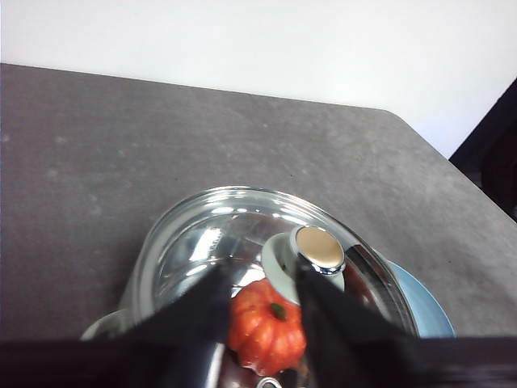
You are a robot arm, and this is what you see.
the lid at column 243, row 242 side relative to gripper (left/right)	left
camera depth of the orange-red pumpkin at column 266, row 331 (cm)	30.4
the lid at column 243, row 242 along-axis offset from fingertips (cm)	22.5
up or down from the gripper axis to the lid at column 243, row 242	down
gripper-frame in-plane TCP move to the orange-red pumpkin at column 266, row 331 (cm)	0.2 right, 14.1 down
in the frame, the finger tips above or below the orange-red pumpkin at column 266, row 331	above
